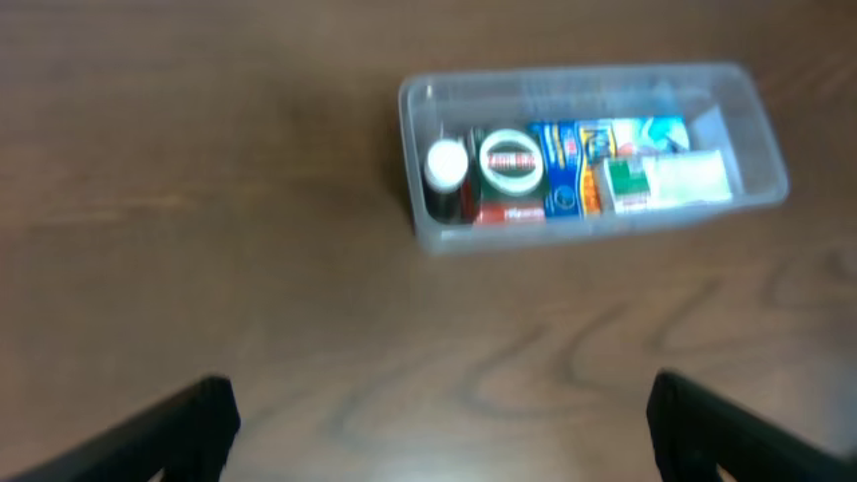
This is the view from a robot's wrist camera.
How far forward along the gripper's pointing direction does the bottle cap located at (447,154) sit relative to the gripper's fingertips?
22.8 cm
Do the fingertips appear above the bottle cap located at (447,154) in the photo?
no
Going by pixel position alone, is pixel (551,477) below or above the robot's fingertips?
below
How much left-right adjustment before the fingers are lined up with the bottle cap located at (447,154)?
1.2 cm right
